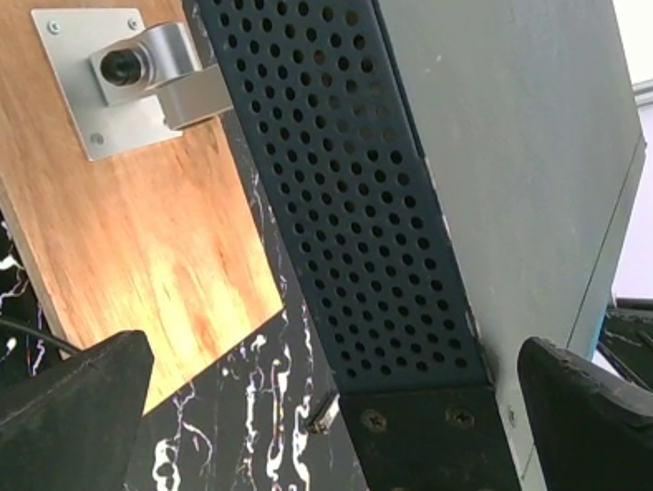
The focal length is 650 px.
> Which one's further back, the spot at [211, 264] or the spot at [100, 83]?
The farther one is the spot at [211, 264].
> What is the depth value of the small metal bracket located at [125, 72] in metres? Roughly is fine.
Around 0.43 m.
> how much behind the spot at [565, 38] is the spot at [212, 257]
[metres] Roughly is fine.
Close to 0.24 m.
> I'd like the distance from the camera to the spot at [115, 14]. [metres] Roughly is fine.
I'd estimate 0.48 m.
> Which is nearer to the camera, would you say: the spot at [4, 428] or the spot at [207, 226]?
The spot at [4, 428] sits closer.
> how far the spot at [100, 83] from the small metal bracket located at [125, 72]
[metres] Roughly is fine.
Somewhere around 0.03 m.
